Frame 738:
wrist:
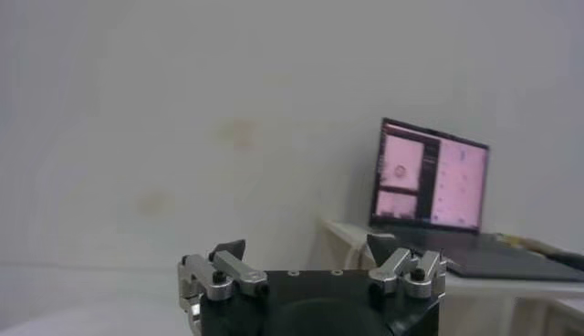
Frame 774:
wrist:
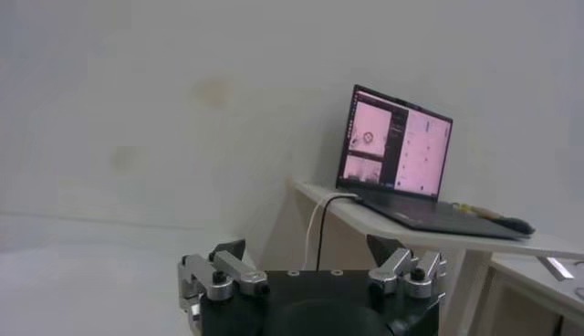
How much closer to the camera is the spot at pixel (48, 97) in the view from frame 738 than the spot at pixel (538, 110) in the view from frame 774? 554 mm
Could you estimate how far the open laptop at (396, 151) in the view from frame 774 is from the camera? approximately 784 mm
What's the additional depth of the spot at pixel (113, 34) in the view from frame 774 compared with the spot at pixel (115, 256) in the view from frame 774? approximately 95 mm
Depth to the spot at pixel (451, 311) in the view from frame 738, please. approximately 854 mm
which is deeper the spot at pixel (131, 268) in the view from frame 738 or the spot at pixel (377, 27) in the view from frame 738 the spot at pixel (377, 27) in the view from frame 738
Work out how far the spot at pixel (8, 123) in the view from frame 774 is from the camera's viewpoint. approximately 547 mm
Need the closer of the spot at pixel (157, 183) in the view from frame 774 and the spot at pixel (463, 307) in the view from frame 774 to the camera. the spot at pixel (157, 183) in the view from frame 774
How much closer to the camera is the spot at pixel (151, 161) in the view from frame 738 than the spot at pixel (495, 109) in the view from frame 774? 401 mm
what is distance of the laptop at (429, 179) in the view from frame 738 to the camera approximately 739 mm
